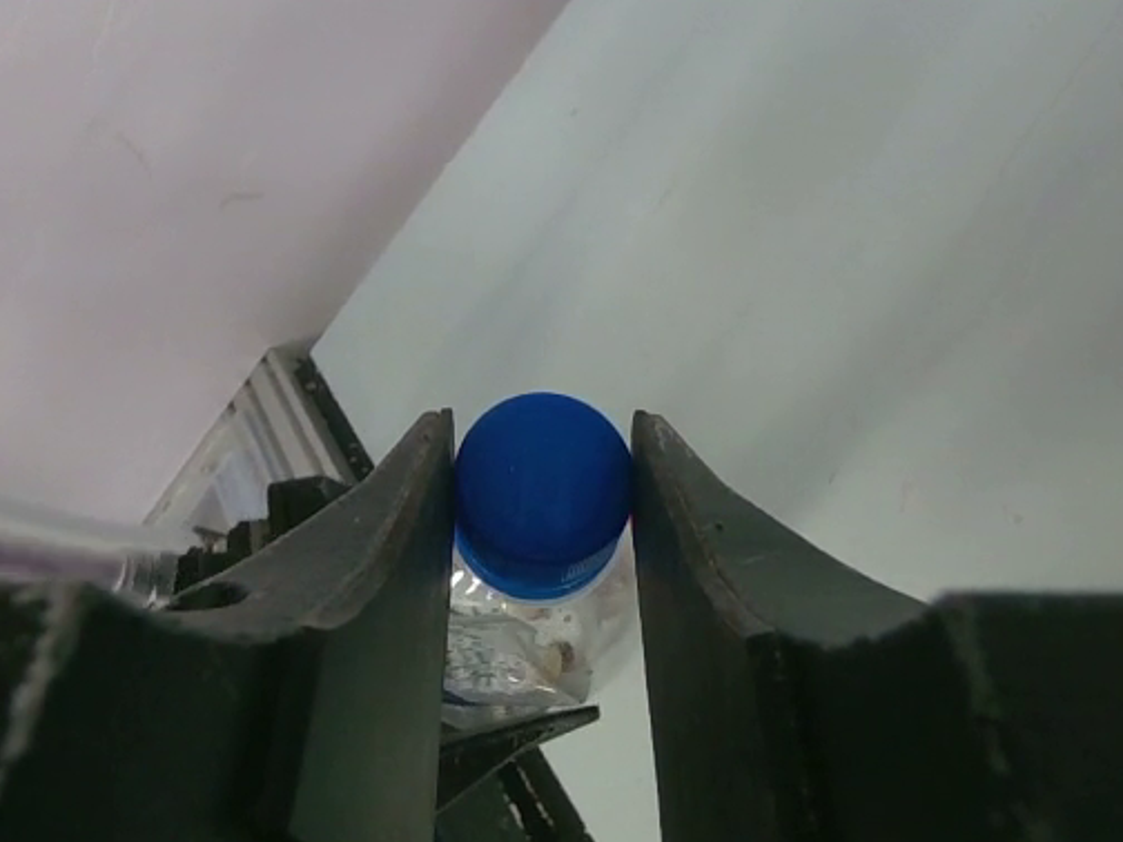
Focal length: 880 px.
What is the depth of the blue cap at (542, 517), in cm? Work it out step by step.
Real size ≈ 3.4 cm
Edges: (542, 393), (542, 600)
Apparent size = 600 − 393 = 207 px
Depth = focal length × real size ÷ apparent size = 880 × 3.4 ÷ 207 = 14.5 cm
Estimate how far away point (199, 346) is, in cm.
83.9
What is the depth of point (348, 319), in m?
0.82
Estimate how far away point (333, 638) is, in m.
0.07
